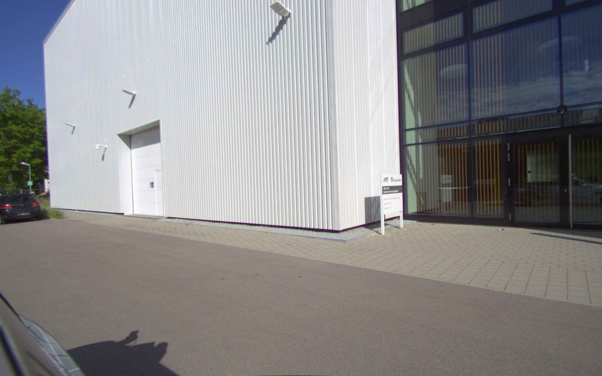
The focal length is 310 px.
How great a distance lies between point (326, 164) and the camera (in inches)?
316

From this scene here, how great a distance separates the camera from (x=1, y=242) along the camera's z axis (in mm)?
10112

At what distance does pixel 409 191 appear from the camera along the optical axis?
10503 mm

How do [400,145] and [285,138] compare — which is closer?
[285,138]

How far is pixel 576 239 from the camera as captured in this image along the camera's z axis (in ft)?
21.3

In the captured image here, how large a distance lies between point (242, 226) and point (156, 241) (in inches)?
103

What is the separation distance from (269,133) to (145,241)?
14.8 feet

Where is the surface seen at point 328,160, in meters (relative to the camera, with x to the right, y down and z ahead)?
(0.81, -0.66, 7.97)

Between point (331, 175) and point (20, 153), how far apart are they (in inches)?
1837

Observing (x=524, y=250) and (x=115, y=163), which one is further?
(x=115, y=163)

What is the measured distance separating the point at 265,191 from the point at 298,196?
1313 millimetres

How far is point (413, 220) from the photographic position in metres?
10.3

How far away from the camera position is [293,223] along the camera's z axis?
8.79 m

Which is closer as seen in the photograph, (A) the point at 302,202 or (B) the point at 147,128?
(A) the point at 302,202

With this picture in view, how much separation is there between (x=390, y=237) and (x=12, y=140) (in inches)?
1955

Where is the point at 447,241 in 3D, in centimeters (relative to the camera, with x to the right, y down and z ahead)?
(330, 117, 683)

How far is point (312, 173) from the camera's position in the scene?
8314 mm

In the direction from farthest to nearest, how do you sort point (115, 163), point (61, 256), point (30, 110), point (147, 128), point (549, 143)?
point (30, 110) → point (115, 163) → point (147, 128) → point (549, 143) → point (61, 256)

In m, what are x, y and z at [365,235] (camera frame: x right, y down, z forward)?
(1.71, 1.16, 7.78)

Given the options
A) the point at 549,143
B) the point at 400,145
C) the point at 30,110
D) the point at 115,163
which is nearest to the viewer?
the point at 549,143

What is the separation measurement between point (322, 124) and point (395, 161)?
11.5 ft

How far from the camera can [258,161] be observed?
9.69 m

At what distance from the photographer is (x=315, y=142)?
26.9 feet
